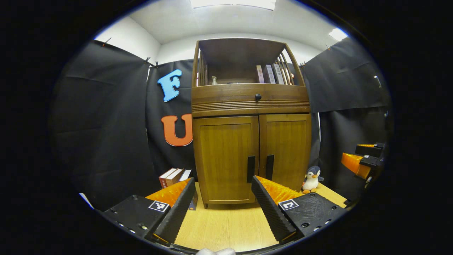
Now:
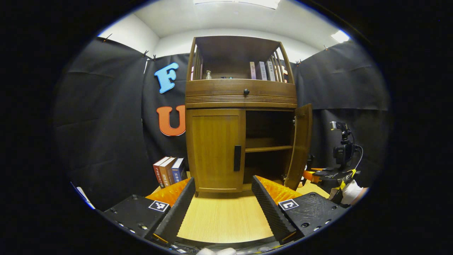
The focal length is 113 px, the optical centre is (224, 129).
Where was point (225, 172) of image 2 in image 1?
[237, 184]
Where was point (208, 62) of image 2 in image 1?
[212, 67]
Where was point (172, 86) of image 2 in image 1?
[177, 94]
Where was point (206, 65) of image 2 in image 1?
[211, 71]
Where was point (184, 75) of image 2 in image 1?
[189, 82]
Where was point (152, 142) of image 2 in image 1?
[158, 153]
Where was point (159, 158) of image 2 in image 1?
[165, 170]
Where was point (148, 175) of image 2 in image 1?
[154, 188]
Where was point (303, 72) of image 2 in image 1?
[308, 73]
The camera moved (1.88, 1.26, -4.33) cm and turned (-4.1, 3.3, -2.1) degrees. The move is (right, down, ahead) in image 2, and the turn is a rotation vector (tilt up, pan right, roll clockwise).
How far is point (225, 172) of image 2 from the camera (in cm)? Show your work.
Same point in image 1: (237, 184)
Lens distortion: too large to triangulate
Estimated depth ≈ 52.0 cm
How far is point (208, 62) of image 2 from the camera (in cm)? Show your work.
Same point in image 1: (212, 67)
Lens distortion: too large to triangulate
Estimated depth ≈ 76.6 cm
